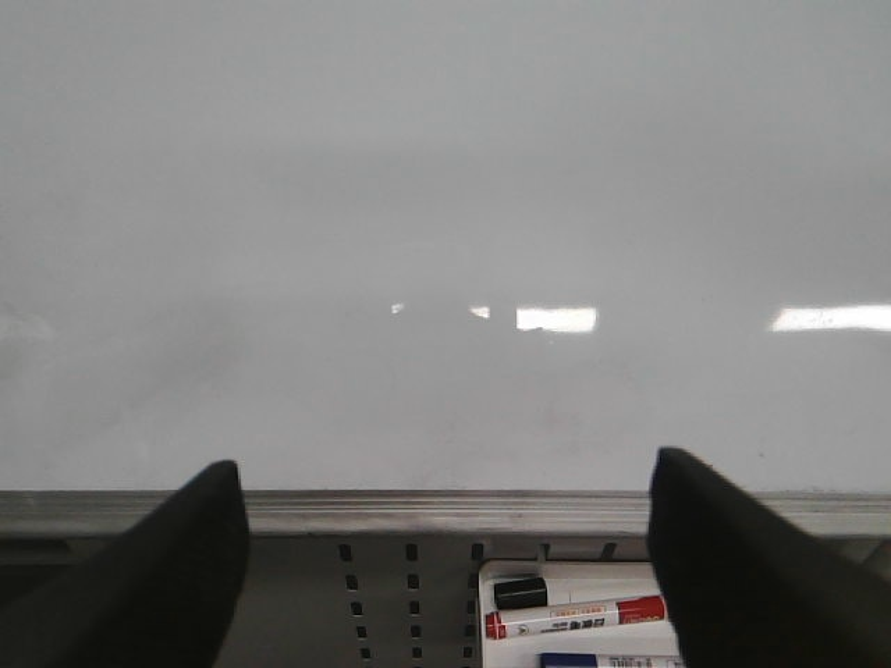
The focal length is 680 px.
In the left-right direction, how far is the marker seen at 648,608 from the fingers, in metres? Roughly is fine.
Something like 0.12 metres to the right.

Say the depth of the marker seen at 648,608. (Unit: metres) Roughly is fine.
Approximately 0.40 metres.

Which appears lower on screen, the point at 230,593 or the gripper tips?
The point at 230,593 is lower in the image.

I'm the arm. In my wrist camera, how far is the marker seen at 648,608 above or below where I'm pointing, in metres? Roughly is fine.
Estimate: 0.23 metres down.

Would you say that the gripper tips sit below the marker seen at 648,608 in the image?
No.

